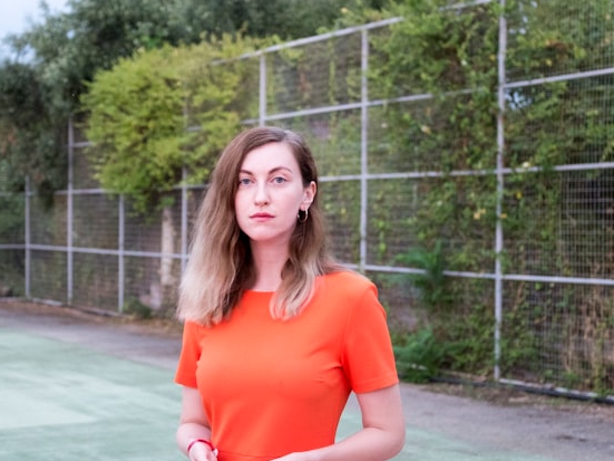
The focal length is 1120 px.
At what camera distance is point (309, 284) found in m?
2.52

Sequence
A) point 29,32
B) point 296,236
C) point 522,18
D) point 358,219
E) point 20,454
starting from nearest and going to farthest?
point 296,236
point 20,454
point 522,18
point 358,219
point 29,32

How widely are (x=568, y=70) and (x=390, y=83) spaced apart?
7.44 feet

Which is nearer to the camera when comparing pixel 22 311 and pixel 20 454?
pixel 20 454

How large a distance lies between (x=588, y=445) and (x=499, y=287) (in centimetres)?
281

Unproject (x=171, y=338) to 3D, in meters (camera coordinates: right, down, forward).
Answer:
(-1.96, 1.56, 15.97)

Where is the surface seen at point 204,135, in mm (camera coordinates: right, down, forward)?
(-1484, -1370, 16097)

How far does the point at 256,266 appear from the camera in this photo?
2.64 meters

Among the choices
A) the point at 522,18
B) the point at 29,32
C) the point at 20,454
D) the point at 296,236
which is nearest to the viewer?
the point at 296,236

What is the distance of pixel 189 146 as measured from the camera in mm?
16579

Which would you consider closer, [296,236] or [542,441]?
[296,236]

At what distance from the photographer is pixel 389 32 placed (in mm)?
12417

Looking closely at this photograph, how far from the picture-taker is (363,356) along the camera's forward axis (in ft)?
8.13

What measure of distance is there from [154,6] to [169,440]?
12.1 metres

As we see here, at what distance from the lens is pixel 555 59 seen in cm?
1076

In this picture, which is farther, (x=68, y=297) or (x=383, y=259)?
(x=68, y=297)

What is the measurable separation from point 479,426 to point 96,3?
12.4 metres

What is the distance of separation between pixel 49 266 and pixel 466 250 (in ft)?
39.0

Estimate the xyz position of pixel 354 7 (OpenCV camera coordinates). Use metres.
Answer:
(1.10, -5.18, 26.11)

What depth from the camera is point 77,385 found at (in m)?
11.5

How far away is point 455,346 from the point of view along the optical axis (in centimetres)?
1173

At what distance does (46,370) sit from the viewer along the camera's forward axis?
1259cm

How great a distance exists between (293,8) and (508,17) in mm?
9597
